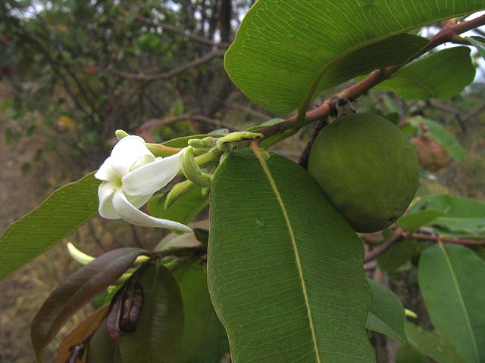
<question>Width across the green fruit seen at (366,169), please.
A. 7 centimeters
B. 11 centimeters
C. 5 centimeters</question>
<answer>C</answer>
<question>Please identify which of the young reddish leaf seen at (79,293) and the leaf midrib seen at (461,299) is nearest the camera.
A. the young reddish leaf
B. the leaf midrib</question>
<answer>A</answer>
